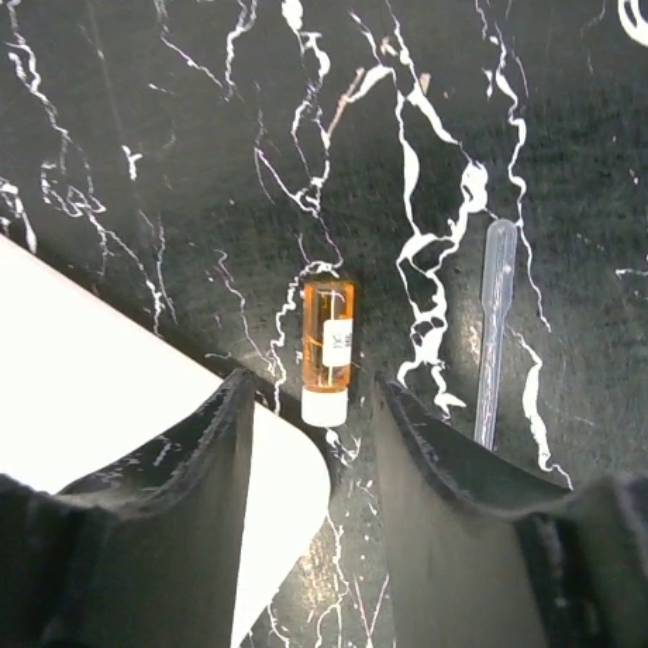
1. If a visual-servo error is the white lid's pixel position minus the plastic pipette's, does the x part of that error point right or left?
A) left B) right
A
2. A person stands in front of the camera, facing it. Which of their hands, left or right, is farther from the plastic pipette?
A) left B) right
B
